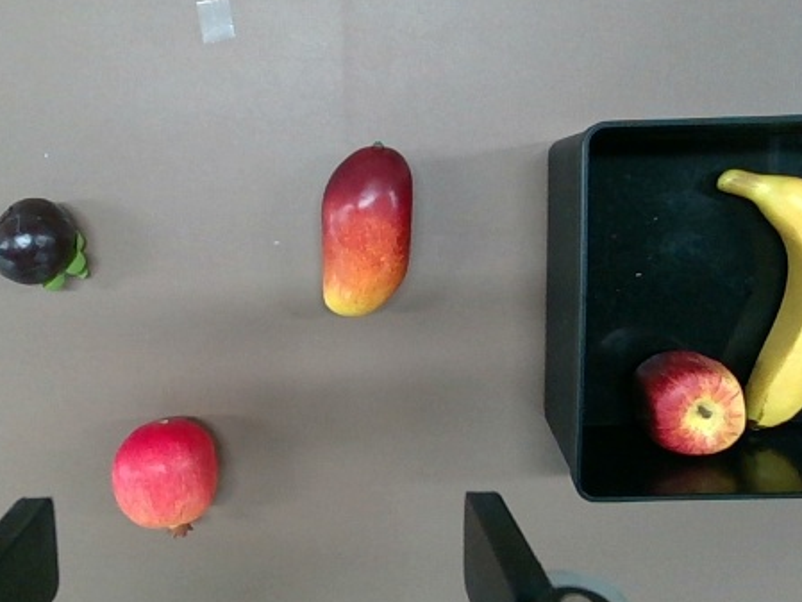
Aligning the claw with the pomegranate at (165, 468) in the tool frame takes 9.0 centimeters to the left and 12.1 centimeters down.
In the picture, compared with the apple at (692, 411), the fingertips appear lower.
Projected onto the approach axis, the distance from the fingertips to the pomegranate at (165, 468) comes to 31.3 centimeters.
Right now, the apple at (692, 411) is 41.0 centimeters from the gripper tips.
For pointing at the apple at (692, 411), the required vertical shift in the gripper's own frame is down.
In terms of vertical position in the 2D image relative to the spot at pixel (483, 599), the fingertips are further up.
